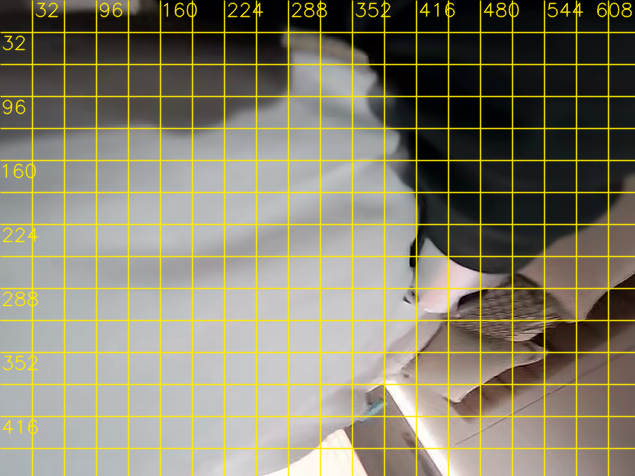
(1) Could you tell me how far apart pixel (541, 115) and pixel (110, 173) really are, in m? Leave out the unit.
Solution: 0.120
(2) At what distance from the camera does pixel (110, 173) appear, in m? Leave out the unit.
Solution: 0.091
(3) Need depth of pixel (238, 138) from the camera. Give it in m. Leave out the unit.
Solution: 0.103
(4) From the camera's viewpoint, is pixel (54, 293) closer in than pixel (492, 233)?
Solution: yes
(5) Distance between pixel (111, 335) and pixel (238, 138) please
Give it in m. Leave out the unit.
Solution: 0.070
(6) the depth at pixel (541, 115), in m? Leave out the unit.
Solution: 0.094
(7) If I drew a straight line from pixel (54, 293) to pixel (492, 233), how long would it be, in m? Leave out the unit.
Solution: 0.134
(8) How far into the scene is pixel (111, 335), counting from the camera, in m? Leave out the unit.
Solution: 0.097
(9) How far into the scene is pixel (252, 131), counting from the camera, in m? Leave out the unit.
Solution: 0.104
